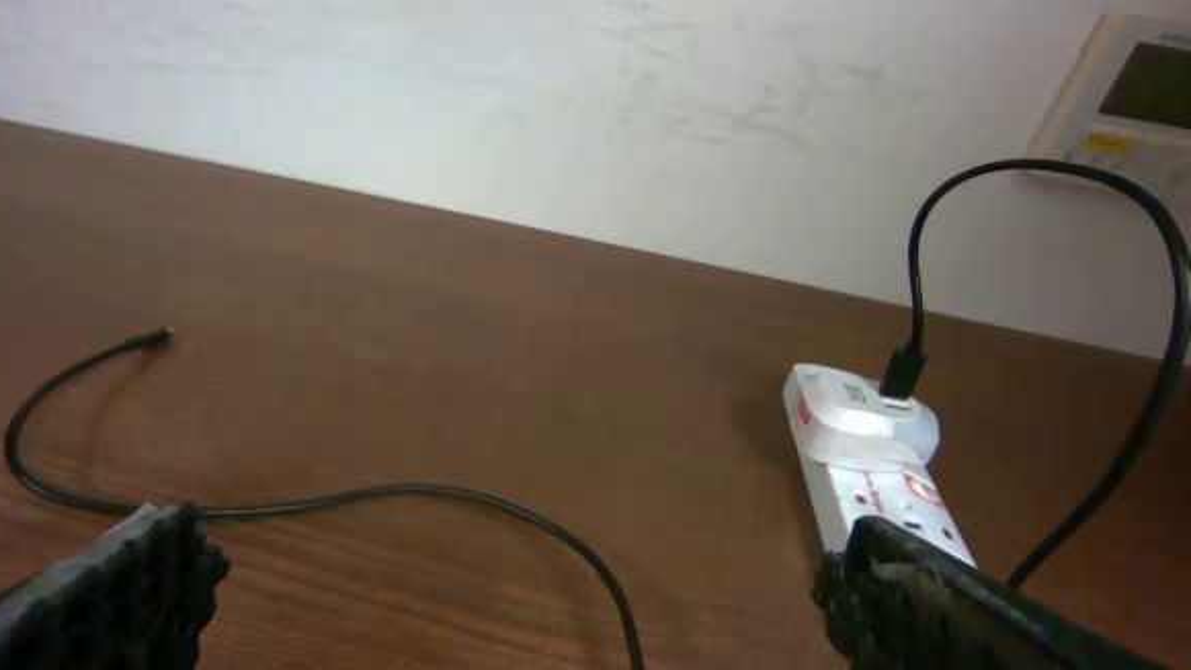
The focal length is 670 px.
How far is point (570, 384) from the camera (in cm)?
42.6
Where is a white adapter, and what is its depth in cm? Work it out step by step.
Position in the image: (866, 435)
Edges: (808, 484), (933, 452)
Size in the image = sqrt((933 - 808)**2 + (484 - 452)**2) = 129 px
Actual size ~ 6.5 cm
Distance from the camera = focal length * actual size / size in the image = 670 * 6.5 / 129 = 33.8 cm
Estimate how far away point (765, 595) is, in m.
0.305
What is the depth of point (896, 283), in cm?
61.0
